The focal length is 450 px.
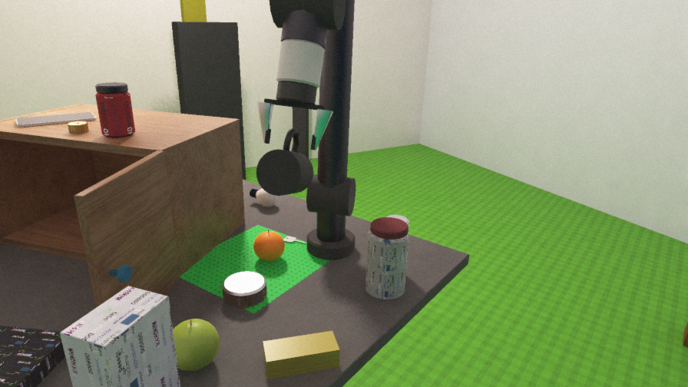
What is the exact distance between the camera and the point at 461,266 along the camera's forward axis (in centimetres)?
106.9

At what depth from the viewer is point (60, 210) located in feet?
3.997

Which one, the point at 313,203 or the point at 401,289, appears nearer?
the point at 401,289

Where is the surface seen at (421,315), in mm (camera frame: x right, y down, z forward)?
(363, 573, 2141)

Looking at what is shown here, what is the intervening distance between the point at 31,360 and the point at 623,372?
2.016 m

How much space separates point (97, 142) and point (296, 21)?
500 mm

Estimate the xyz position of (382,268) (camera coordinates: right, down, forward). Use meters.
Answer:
(0.075, 0.144, 0.877)

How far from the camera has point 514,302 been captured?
2.255 meters

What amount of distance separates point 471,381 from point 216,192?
1277 millimetres

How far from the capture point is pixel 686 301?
7.578ft

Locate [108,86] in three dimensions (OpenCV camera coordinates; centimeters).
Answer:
(-46.2, -21.0, 89.1)

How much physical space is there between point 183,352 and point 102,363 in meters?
0.174

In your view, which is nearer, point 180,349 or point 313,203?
point 180,349

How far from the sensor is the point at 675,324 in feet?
6.985

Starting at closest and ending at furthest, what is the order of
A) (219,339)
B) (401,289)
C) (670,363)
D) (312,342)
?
(312,342)
(219,339)
(401,289)
(670,363)

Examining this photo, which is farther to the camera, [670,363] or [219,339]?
[670,363]

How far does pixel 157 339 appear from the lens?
586 millimetres

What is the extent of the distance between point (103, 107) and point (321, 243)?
53.5 cm

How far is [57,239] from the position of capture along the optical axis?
1.072 meters

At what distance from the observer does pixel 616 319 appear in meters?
2.150

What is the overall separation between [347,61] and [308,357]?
57.8 centimetres

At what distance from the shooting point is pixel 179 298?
896 millimetres

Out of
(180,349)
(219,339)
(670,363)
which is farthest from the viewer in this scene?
(670,363)
